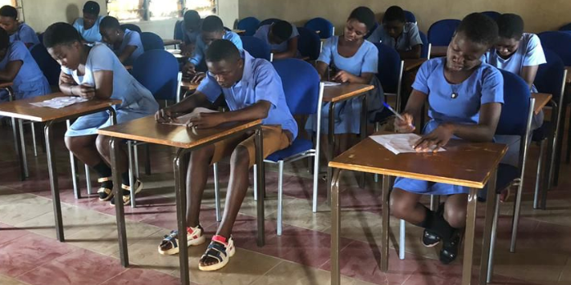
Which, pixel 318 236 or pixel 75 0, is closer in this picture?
pixel 318 236

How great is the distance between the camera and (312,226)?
316 centimetres

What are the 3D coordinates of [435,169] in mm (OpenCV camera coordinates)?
(494, 90, 1844)

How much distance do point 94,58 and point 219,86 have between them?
2.54ft

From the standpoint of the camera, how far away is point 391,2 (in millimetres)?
7847

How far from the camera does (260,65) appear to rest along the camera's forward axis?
9.43 feet

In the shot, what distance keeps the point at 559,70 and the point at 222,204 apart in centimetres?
215

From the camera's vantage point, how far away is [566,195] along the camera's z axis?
139 inches

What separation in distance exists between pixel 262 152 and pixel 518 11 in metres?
5.57

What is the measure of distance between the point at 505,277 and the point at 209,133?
149cm

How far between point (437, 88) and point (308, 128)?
1.26 metres

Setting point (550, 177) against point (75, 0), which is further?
point (75, 0)

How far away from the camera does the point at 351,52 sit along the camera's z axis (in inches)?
150

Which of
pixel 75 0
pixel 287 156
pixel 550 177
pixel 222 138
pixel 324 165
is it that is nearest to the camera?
pixel 222 138

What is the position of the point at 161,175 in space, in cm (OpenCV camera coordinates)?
(-90, 24, 410)

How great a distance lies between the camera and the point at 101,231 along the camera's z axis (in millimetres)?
3137

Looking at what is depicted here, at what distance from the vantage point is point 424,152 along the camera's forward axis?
6.71 feet

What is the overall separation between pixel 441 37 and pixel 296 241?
13.5ft

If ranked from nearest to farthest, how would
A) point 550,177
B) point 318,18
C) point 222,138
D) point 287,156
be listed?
point 222,138
point 287,156
point 550,177
point 318,18

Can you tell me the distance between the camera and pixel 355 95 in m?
3.31

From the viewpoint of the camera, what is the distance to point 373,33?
5.28 m

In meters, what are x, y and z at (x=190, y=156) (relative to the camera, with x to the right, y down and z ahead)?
(-0.47, 0.07, 2.76)

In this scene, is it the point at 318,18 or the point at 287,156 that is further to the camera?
the point at 318,18
